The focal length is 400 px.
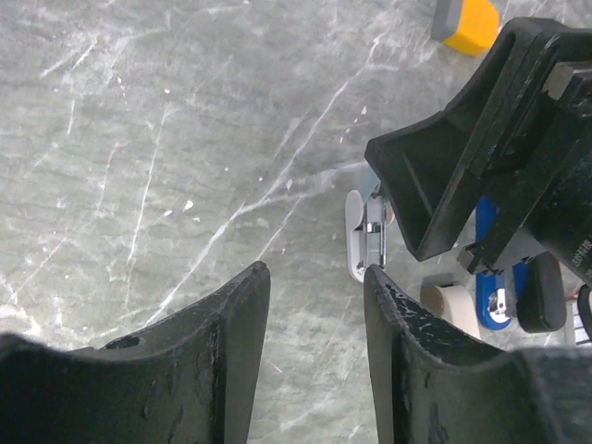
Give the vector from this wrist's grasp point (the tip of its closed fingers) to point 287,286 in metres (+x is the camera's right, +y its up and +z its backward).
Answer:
(-0.013, -0.025, -0.124)

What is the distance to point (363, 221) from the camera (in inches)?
10.76

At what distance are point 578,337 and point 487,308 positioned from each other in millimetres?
119

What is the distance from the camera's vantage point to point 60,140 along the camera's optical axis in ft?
0.778

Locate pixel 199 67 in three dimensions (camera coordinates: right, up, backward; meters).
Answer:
(-0.061, 0.099, -0.262)

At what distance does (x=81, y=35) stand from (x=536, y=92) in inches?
9.64

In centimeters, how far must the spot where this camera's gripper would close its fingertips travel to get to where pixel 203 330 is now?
7.0

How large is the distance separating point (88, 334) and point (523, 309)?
0.950 ft

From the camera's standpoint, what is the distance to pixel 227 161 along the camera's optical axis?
10.44 inches

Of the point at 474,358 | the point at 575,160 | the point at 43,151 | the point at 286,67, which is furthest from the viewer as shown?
the point at 286,67

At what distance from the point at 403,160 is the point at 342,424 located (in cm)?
19.6

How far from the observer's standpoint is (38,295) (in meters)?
0.231

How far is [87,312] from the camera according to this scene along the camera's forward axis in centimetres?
23.7

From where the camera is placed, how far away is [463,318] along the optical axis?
27.5 centimetres

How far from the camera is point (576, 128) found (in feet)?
0.366

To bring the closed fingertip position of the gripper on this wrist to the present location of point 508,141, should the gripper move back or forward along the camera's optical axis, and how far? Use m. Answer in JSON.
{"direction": "back", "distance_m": 0.023}

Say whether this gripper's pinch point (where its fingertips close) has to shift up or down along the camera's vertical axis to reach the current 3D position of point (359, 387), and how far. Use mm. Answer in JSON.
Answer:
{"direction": "down", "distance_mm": 102}

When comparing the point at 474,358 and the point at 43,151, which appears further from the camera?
the point at 43,151

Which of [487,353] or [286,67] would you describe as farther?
[286,67]

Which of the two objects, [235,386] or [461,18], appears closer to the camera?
[235,386]

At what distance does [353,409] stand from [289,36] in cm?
27.0

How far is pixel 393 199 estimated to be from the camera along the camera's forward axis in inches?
7.69

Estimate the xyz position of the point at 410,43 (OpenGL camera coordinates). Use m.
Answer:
(0.092, 0.143, -0.313)

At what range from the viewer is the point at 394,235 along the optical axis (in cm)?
30.0

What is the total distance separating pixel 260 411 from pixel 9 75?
246 mm

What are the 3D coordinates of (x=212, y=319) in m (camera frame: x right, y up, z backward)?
(-0.019, -0.022, -0.092)

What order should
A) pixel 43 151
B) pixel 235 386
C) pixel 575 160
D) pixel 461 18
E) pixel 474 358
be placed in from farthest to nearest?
pixel 461 18, pixel 43 151, pixel 575 160, pixel 235 386, pixel 474 358
